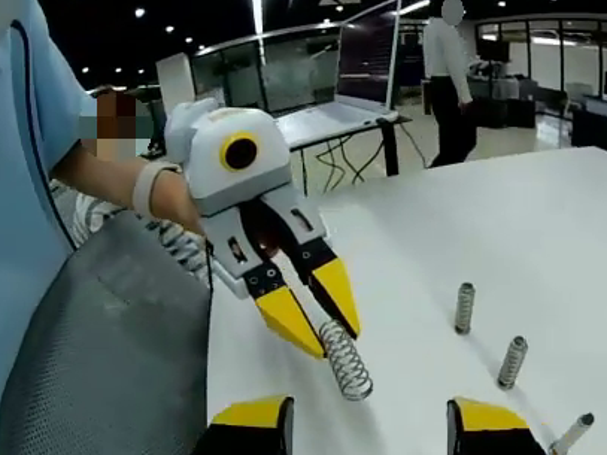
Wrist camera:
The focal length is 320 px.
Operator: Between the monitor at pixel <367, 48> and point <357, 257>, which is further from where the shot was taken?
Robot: The monitor at pixel <367, 48>.
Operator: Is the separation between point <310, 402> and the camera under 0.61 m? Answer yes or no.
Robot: Yes.
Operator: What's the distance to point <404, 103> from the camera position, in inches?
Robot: 207.2 in.
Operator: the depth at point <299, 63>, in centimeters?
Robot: 549.8 cm.
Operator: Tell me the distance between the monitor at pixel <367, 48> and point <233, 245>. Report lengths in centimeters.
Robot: 58.1 cm.
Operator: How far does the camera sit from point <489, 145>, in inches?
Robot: 127.6 in.
